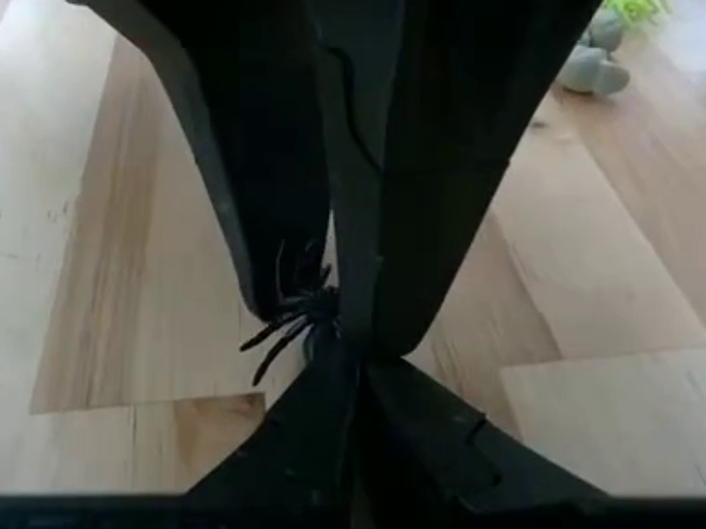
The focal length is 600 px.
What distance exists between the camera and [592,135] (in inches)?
6.33

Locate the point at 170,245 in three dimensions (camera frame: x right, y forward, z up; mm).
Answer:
(-41, 131, 4)

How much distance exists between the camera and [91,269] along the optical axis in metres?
0.126

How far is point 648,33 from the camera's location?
194mm

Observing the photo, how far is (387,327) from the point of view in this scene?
9.4cm

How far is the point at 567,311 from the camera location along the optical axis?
4.87 inches

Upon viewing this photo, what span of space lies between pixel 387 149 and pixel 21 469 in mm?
82

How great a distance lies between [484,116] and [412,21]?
19 mm

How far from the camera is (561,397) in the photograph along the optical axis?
0.365 ft

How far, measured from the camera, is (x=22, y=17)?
195mm

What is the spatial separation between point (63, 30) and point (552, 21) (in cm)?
17.4

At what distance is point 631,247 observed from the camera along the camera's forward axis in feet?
0.446

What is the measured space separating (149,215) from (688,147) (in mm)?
136

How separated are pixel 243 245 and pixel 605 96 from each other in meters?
0.119

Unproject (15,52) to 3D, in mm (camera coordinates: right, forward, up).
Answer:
(-107, 180, 68)

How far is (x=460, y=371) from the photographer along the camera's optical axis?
114 millimetres

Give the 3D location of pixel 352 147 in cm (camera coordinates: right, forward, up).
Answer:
(0.0, 7.8, 1.5)

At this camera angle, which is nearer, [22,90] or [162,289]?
[162,289]

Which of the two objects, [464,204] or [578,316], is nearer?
[464,204]

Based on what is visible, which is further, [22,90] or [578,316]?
[22,90]

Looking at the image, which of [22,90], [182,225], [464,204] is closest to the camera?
[464,204]

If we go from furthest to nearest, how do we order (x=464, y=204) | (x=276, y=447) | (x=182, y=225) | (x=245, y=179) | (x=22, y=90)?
1. (x=22, y=90)
2. (x=182, y=225)
3. (x=245, y=179)
4. (x=464, y=204)
5. (x=276, y=447)

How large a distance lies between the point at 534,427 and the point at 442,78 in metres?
0.066
